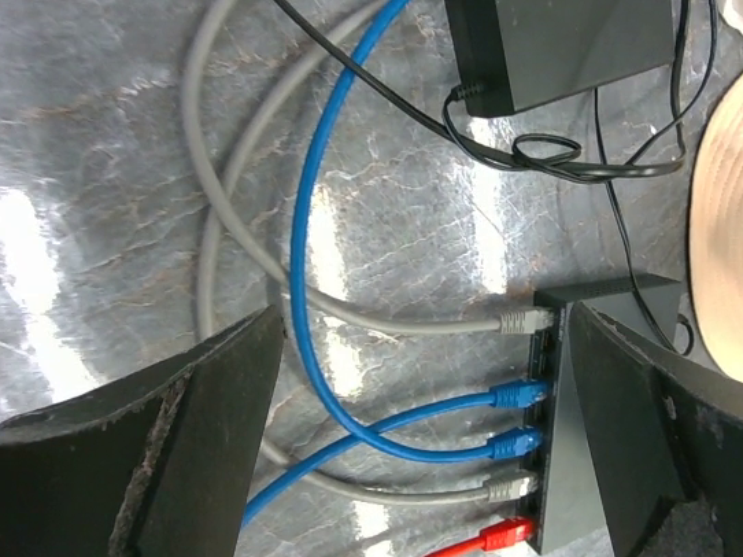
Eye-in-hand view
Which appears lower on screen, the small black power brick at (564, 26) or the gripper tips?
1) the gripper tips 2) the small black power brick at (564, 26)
1
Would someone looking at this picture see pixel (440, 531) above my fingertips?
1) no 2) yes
1
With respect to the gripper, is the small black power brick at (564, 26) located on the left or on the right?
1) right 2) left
1
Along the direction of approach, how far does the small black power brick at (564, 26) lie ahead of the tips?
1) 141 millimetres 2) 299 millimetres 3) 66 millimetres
1
